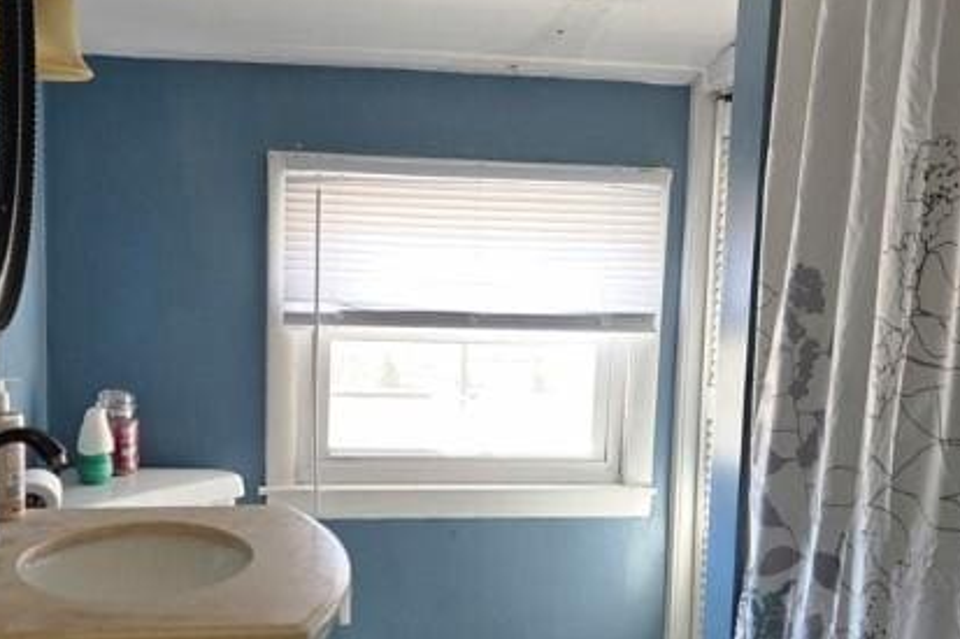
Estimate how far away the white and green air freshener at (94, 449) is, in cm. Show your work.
Edges: (96, 403), (94, 485)
True size ≈ 20.8 cm
Size in the image = √((96 - 94)² + (485 - 403)²) = 82 px
Focal length ≈ 1000 px
Distance from the camera = focal length · true size / size in the image = 1000 · 20.8 / 82 = 253.7 cm
